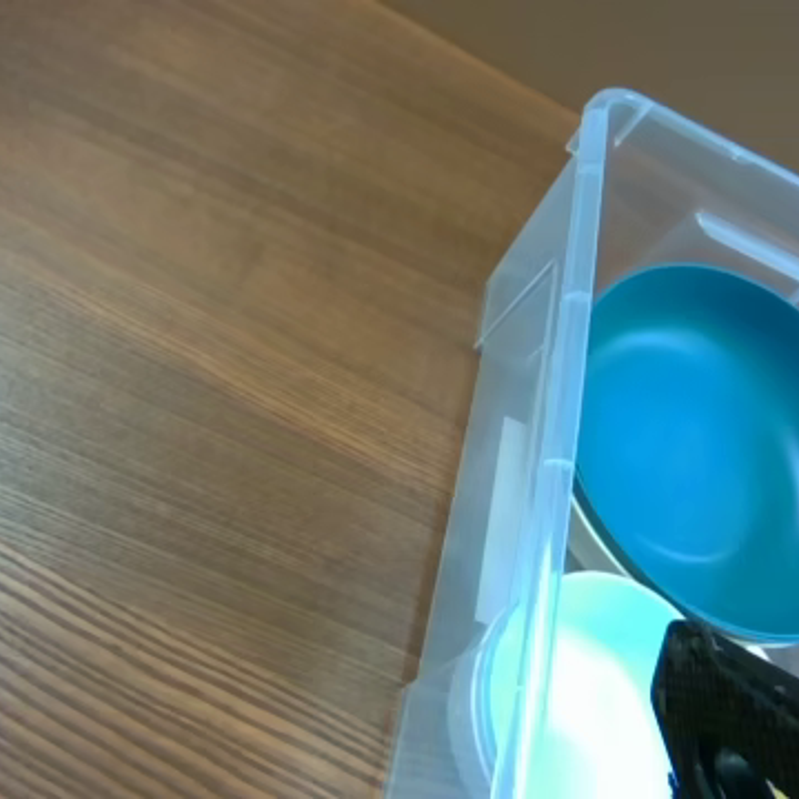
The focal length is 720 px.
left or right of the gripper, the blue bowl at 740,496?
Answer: Right.
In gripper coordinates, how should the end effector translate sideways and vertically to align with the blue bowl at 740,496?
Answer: Right by 0.248m and down by 0.161m.
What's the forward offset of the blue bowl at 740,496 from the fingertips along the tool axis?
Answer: 0.280m.
